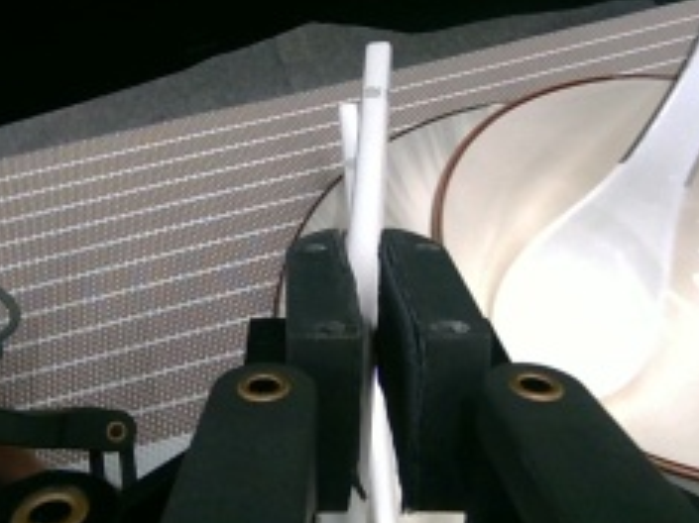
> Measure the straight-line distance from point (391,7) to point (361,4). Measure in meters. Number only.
0.052
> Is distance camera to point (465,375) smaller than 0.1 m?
yes
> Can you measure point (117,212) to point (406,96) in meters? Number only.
0.138
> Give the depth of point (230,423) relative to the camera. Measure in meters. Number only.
0.065
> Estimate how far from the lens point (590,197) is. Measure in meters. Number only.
0.190
